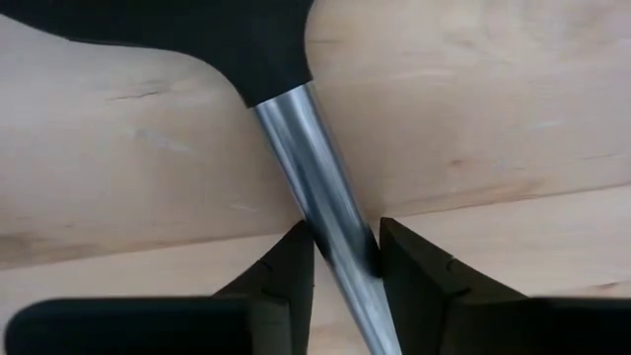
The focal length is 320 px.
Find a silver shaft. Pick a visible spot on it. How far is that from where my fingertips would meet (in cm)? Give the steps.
Where the fingertips would meet: at (347, 236), depth ≈ 11.0 cm
Silver shaft: at (288, 114), depth ≈ 7.7 cm
Ahead = object depth − fingertip depth = 7.7 − 11.0 = -3.3 cm
Right of the fingertips ≈ -1.7 cm
Down from the fingertips ≈ -3.5 cm
Total distance = √(ahead² + right² + down²) = √((-3.3)² + (-1.7)² + (-3.5)²) = 5.1 cm
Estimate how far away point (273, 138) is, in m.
0.08
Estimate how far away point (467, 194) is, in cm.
9.8
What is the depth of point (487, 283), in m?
0.06
